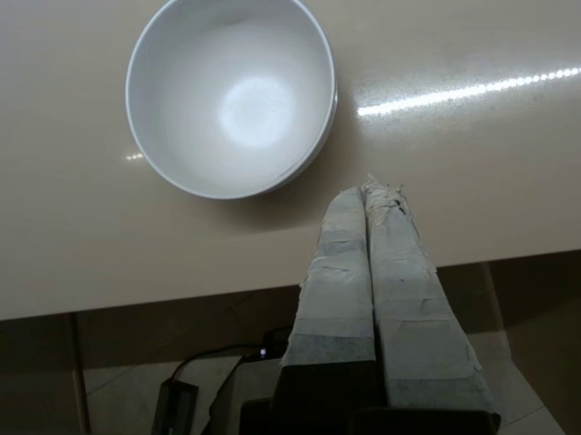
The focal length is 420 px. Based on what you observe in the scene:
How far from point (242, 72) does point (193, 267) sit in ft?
0.44

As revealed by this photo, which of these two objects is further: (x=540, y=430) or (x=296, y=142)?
(x=540, y=430)

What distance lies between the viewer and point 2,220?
1.089 feet

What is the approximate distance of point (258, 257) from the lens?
0.28 meters

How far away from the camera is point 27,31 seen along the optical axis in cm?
32.4

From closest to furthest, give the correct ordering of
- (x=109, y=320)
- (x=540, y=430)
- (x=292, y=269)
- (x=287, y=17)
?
(x=287, y=17)
(x=292, y=269)
(x=540, y=430)
(x=109, y=320)

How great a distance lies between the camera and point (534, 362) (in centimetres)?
79.8

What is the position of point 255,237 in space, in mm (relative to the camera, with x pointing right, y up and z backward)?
(-23, -13, -285)

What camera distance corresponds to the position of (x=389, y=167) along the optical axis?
0.864 feet

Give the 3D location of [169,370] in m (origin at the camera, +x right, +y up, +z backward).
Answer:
(-0.380, -0.488, -1.374)

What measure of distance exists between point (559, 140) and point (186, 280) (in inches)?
10.11

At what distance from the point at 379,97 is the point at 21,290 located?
295mm

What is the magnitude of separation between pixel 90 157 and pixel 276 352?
0.84 m

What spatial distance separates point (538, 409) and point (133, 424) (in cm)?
123.6

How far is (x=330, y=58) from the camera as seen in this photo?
20.2 cm

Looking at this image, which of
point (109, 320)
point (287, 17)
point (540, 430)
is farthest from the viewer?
point (109, 320)

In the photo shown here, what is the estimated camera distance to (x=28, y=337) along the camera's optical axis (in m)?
1.27

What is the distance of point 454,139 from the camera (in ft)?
0.83

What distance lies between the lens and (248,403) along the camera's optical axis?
1027 mm

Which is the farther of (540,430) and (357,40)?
(540,430)

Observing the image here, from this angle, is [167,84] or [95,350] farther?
[95,350]

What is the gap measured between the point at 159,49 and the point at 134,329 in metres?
1.31

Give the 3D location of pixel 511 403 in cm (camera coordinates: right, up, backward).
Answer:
(59.5, -50.3, -107.1)
